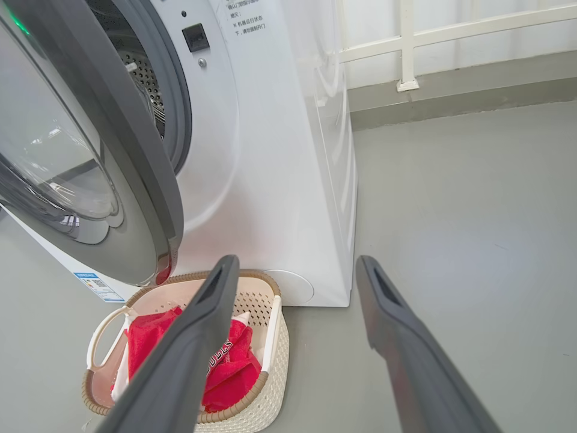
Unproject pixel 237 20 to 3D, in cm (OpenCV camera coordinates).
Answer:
(-4.6, -17.5, 26.1)

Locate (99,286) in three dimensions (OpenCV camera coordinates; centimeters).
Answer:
(-41.9, 15.6, 64.2)

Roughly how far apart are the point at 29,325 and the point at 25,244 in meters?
0.54

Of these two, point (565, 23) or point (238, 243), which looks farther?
point (565, 23)

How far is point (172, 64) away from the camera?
0.31m

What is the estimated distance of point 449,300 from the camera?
0.49 m

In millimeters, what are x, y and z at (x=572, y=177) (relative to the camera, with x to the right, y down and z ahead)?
(618, -85, 623)

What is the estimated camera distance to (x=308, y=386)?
1.455ft

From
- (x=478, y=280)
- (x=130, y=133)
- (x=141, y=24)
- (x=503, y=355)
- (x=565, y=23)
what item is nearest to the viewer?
(x=130, y=133)

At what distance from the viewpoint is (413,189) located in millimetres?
741

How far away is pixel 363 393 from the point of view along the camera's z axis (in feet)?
1.36

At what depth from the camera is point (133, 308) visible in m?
0.50

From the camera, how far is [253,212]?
0.41 meters

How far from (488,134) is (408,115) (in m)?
0.26

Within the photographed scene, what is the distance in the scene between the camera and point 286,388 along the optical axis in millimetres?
448

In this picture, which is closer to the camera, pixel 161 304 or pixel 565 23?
pixel 161 304

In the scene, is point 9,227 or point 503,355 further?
point 9,227

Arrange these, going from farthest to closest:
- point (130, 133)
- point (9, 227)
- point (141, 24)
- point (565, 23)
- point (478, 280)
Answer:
point (9, 227), point (565, 23), point (478, 280), point (141, 24), point (130, 133)

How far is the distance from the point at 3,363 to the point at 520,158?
1.34 meters

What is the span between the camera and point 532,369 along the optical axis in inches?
15.04

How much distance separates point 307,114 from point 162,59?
0.17 m

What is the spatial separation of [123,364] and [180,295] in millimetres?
170

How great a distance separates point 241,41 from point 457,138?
2.643 ft
